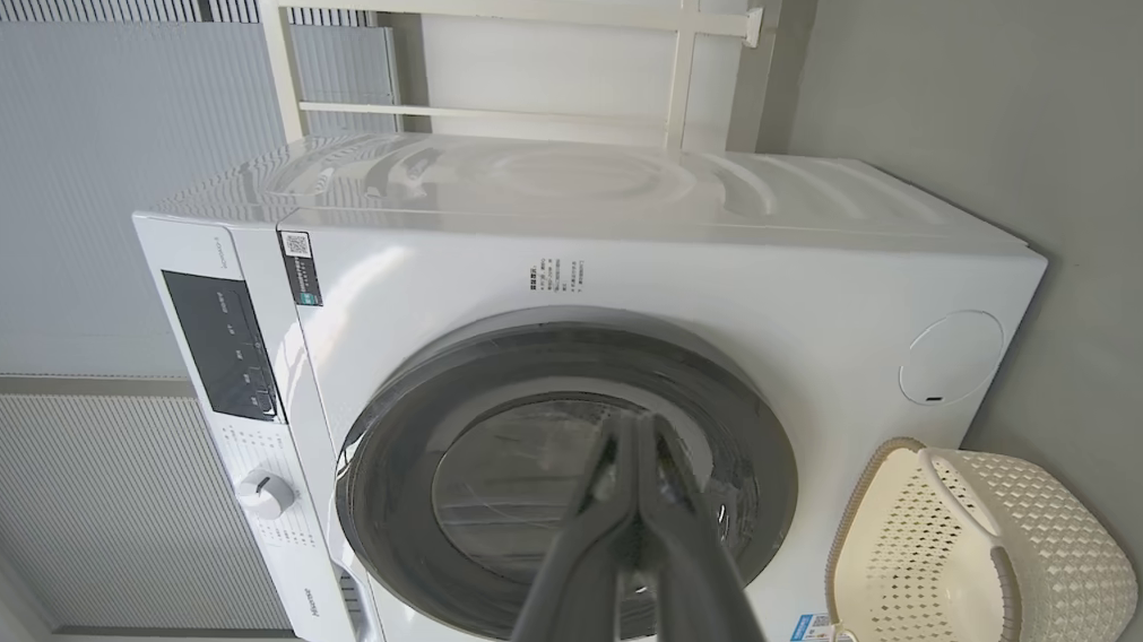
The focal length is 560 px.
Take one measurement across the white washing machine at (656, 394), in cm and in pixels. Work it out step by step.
Real span ≈ 73.7 cm
Endpoints: (200, 394), (983, 394)
Span in the image = 983 - 200 = 783 px
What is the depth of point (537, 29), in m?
1.07
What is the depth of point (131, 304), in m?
1.21
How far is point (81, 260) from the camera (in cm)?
115.7
